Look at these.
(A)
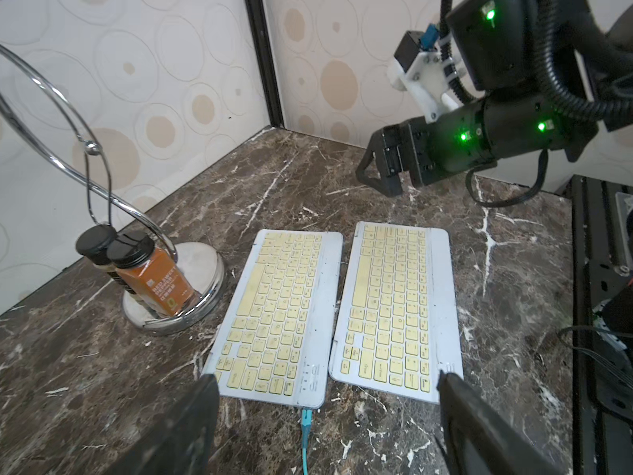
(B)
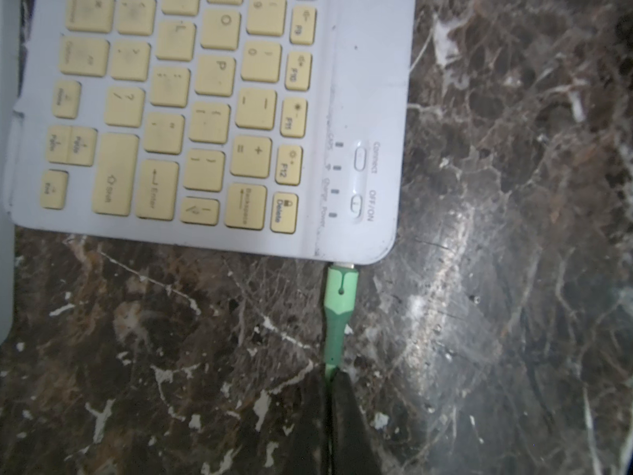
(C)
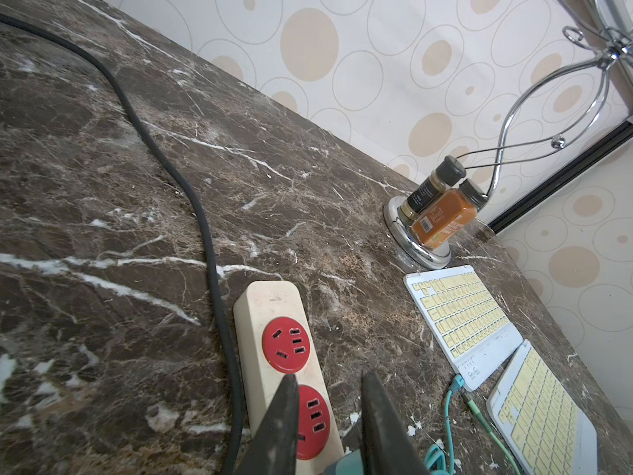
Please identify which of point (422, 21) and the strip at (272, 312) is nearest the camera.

strip at (272, 312)

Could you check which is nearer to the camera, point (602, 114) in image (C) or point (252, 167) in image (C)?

point (252, 167) in image (C)

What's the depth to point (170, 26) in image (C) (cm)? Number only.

43.8

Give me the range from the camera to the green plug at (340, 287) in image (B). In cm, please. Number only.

9.5

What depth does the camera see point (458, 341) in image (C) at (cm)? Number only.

34.5

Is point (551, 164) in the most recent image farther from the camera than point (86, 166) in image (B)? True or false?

true

